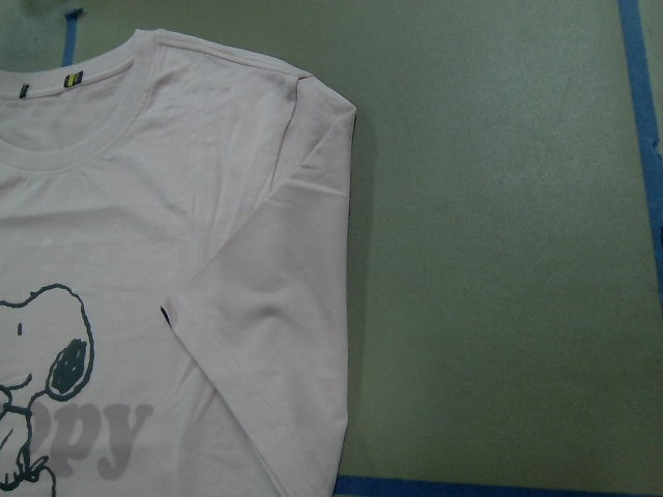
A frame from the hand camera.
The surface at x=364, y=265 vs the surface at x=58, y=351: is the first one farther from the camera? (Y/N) N
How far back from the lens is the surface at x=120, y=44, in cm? roughly 37.5 cm
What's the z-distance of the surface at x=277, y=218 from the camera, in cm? roughly 30.0 cm
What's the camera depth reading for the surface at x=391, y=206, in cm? roughly 28.5 cm
